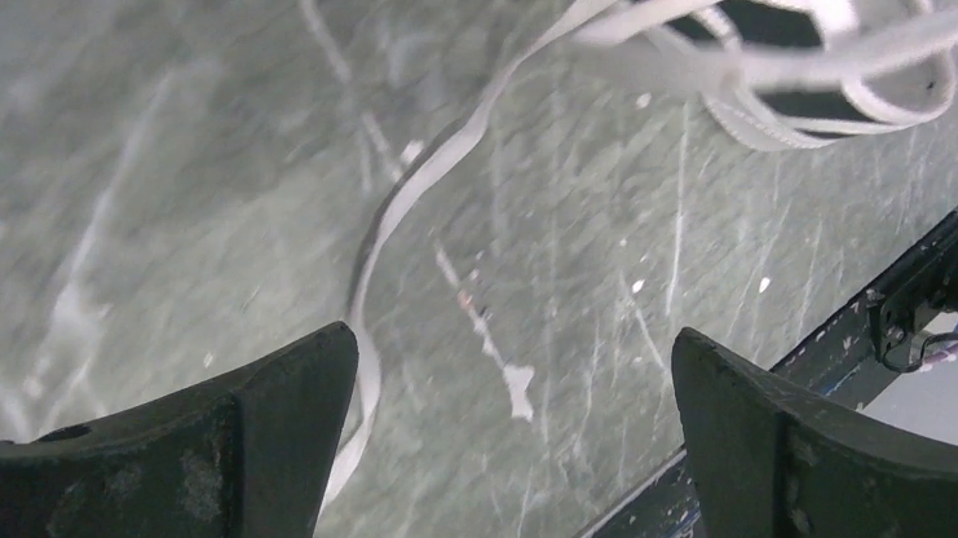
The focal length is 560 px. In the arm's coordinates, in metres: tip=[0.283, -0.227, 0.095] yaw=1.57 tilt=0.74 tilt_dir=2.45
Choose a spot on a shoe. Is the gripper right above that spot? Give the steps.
Shoe: pixel (826, 27)
Where the gripper would land: (405, 247)
Gap right in the image ≈ 0.141 m
Gap up in the image ≈ 0.083 m
Image right, in the arm's axes = (cos(yaw), sin(yaw)) = (cos(1.57), sin(1.57)) = (0.001, 1.000)
Image up, in the arm's axes = (-sin(yaw), cos(yaw)) = (-1.000, 0.001)
Move = gap right × image right + gap up × image up = 0.141 × (0.001, 1.000) + 0.083 × (-1.000, 0.001) = (-0.083, 0.141) m
Target = tip + move = (0.283, -0.227) + (-0.083, 0.141) = (0.200, -0.086) m
Distance to move = √((-0.083)² + 0.141²) = 0.164 m
Lined up (within 0.02 m)? 0.164 ≥ 0.02, so no
